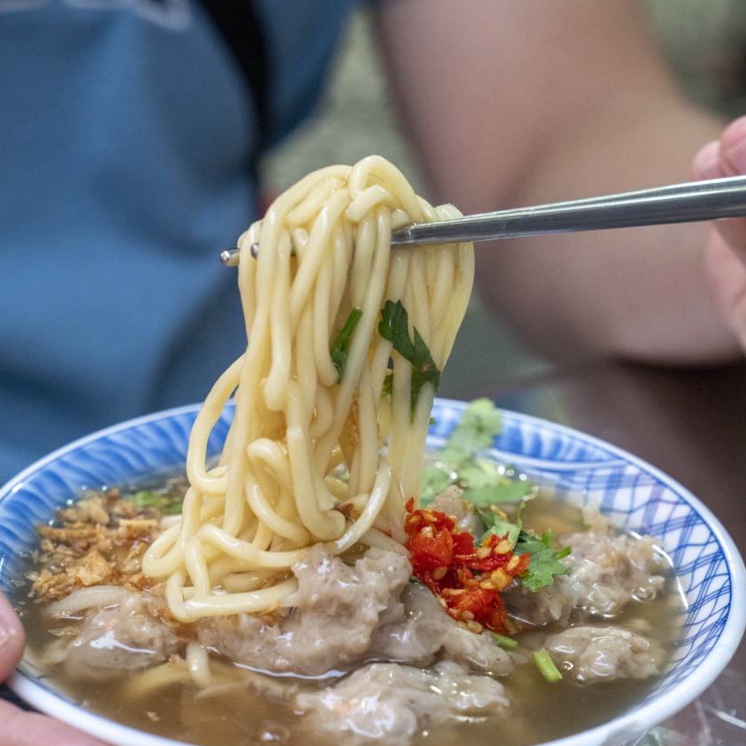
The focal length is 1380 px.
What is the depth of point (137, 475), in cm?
34.9
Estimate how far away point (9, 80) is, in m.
0.409
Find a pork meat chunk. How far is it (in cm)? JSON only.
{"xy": [317, 616], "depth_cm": 27.0}
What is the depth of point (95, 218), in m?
0.434
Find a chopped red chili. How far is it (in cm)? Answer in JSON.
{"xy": [463, 567], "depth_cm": 29.2}
